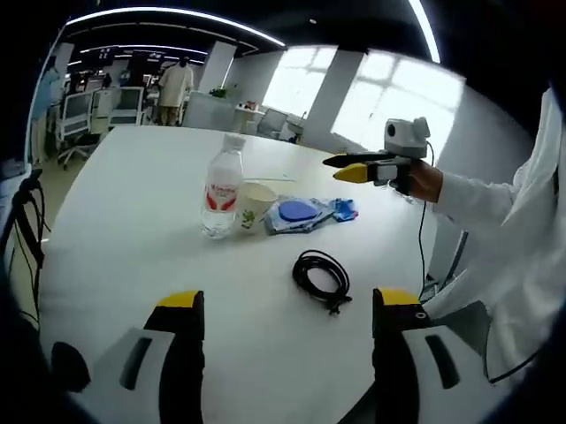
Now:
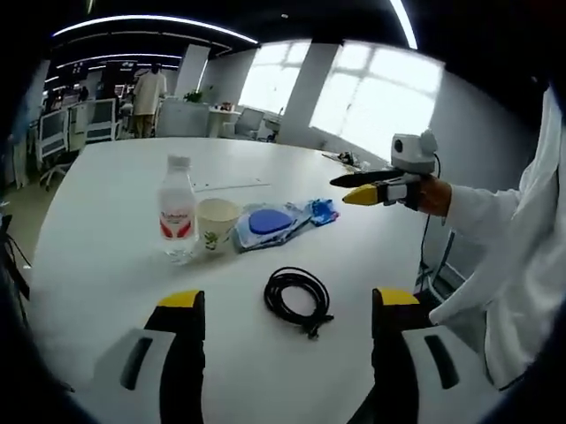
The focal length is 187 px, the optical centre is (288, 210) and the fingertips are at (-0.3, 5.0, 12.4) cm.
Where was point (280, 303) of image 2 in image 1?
[306, 280]
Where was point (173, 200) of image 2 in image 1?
[224, 175]
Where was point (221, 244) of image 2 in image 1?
[257, 223]
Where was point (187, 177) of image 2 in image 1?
[239, 156]
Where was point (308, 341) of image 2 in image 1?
[329, 317]
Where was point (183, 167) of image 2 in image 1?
[238, 147]
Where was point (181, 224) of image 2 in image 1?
[228, 198]
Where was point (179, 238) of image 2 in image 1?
[223, 211]
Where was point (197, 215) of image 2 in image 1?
[240, 194]
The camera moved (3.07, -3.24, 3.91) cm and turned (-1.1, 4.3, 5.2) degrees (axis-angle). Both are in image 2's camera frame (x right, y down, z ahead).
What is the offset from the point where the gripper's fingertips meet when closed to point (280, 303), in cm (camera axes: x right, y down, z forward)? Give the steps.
In image 1: (306, 280)
Lens distortion: too large to triangulate
Depth: about 25.3 cm
Right of the camera: about -1.3 cm
Down from the camera: about 13.8 cm
Offset = (right, down, depth) - fingertips = (-1.3, 13.8, 25.3) - (-0.3, 5.0, 12.4) = (-1.0, 8.8, 12.9) cm
Between the fingers? no
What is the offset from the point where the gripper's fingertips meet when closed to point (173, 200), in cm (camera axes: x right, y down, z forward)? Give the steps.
In image 1: (224, 175)
Lens distortion: too large to triangulate
Depth: about 19.8 cm
Right of the camera: about -14.1 cm
Down from the camera: about -1.3 cm
Offset = (right, down, depth) - fingertips = (-14.1, -1.3, 19.8) - (-0.3, 5.0, 12.4) = (-13.8, -6.3, 7.4) cm
Between the fingers? no
